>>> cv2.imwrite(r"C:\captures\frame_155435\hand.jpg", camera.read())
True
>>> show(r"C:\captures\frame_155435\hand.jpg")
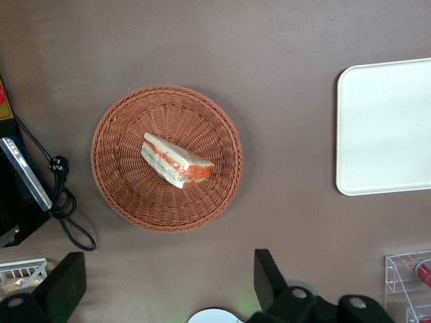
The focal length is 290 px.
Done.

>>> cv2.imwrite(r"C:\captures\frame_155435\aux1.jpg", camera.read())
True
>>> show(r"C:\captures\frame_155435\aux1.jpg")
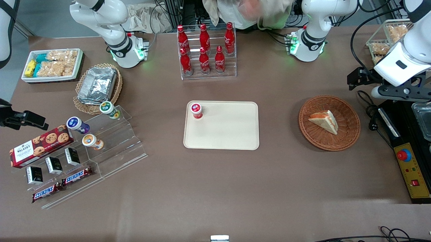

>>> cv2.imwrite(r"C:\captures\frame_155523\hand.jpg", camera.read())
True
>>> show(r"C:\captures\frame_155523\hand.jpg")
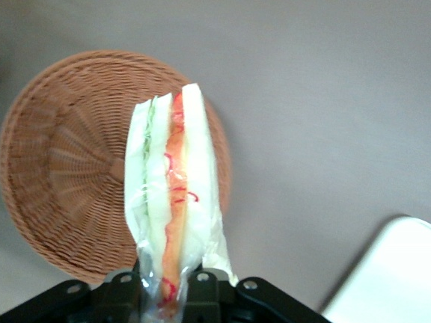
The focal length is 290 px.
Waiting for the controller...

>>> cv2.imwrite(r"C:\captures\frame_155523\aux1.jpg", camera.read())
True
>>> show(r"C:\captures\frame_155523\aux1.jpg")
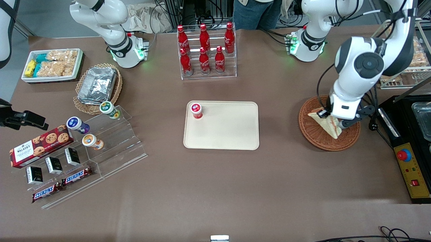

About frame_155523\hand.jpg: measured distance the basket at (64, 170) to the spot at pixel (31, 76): 14.2 centimeters
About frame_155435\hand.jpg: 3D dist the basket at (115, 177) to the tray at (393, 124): 57.2 centimeters
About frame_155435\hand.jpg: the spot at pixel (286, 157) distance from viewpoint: 61.0 centimeters
